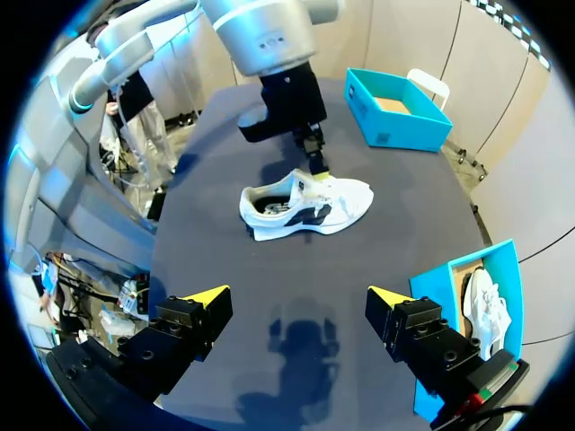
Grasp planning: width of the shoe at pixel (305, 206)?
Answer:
4.9 in.
